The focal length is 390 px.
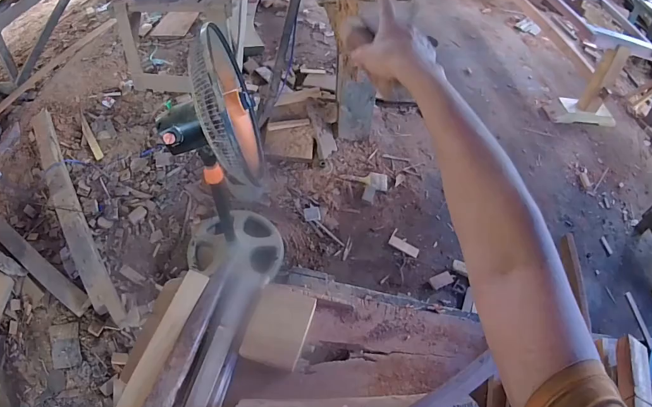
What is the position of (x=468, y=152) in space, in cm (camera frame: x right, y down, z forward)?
(12.0, -4.2, 31.1)

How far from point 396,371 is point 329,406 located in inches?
6.38

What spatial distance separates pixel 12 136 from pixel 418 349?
235.9 centimetres

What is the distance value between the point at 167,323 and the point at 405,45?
0.634m

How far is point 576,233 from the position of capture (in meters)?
1.684

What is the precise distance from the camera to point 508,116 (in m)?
2.153

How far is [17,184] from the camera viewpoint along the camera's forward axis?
160.2 centimetres

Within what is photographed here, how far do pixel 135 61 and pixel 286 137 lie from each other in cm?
98.6

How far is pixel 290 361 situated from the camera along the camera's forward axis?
68.2 centimetres

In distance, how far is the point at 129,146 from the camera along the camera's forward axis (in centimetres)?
180.8

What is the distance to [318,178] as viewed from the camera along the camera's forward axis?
1751 mm

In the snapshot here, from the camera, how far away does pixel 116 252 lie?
1537 mm

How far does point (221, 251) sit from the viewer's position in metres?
1.440

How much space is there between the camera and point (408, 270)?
1519 millimetres

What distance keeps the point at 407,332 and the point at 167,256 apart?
115.1 cm

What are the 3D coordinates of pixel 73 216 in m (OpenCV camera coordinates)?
(-1.120, 0.061, 1.475)

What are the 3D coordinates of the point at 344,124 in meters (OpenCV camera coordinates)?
(0.091, -0.374, 1.820)

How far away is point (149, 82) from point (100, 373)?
62.65 inches
